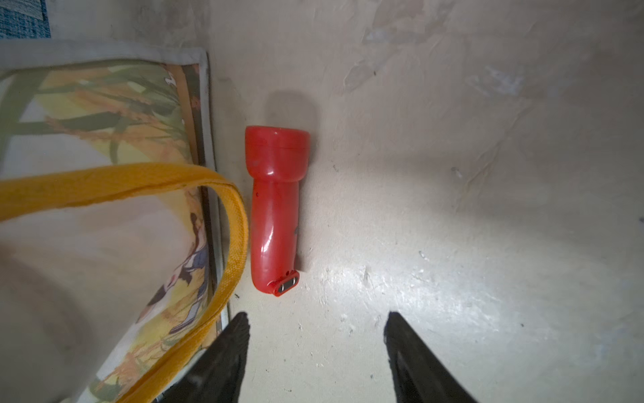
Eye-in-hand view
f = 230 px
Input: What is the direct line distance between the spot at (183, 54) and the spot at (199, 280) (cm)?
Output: 19.8
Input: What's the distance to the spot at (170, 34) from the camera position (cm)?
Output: 24.0
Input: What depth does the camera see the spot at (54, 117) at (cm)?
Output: 12.8
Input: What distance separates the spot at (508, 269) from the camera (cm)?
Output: 12.8
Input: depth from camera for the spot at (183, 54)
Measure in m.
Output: 0.219
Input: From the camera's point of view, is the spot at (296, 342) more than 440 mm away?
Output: No.
